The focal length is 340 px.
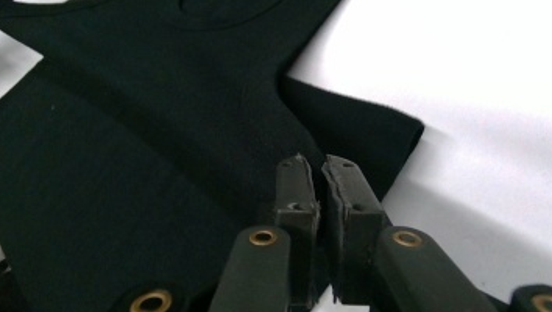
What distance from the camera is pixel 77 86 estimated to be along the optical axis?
290mm

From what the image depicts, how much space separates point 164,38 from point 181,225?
0.528ft

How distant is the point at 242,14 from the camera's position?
24.1 centimetres

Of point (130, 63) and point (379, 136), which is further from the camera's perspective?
point (130, 63)

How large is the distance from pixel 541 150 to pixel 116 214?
21.2 centimetres

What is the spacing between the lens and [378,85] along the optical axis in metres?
0.170

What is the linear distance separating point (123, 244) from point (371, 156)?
0.140m

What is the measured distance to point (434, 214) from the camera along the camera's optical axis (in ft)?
0.433

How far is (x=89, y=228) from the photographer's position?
0.203m

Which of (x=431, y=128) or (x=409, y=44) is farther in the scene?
(x=409, y=44)

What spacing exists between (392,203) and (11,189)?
0.277 metres

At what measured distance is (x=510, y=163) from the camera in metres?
0.130

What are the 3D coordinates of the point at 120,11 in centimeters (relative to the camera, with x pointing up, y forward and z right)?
(13.5, 31.7, -14.5)

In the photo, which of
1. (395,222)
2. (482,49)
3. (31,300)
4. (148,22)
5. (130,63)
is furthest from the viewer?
(148,22)

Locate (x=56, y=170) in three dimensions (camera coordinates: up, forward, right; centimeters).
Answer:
(-1.1, 24.6, -15.9)

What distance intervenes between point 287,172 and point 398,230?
0.123 ft

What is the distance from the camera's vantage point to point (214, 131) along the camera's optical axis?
0.632 ft

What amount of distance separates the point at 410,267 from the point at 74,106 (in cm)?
29.6

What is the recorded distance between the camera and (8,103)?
33.1 centimetres

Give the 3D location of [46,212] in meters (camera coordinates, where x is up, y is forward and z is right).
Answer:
(-0.038, 0.227, -0.154)

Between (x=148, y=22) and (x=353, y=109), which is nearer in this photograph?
(x=353, y=109)

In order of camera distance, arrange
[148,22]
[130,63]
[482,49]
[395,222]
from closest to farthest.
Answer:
[395,222] → [482,49] → [130,63] → [148,22]

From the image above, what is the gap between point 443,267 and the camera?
0.060 m
